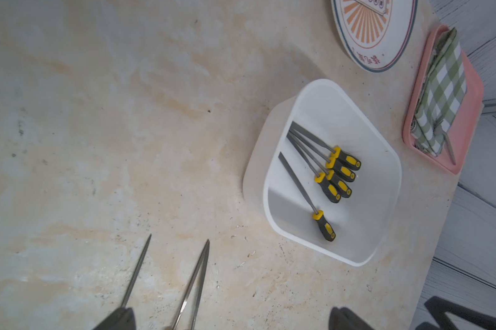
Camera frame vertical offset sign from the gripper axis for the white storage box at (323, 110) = up
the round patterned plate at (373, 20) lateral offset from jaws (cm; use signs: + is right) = 22.6
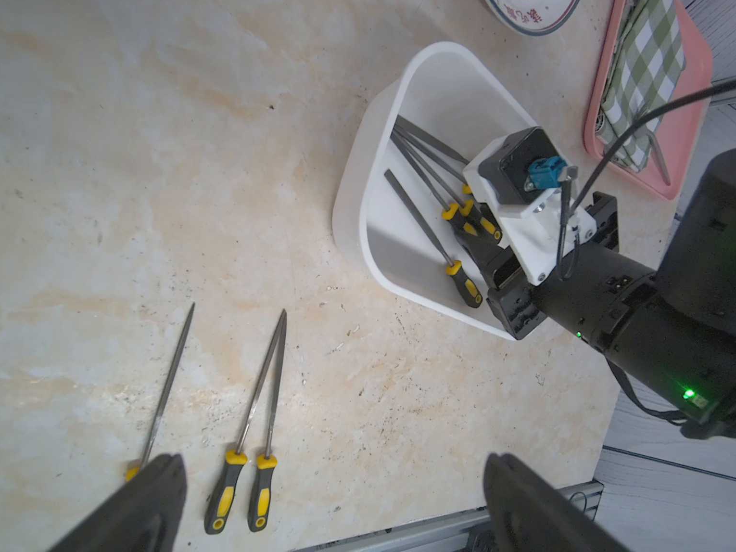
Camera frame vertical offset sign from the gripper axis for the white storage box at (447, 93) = up
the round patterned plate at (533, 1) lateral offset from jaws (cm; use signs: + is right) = 20.7
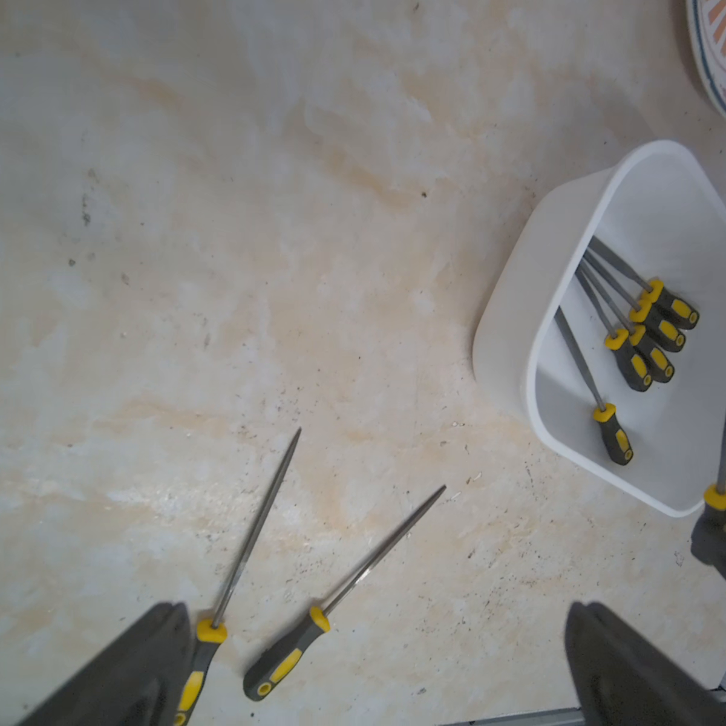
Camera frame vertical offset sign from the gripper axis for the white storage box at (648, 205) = up
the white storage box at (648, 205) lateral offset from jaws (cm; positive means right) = 17.7
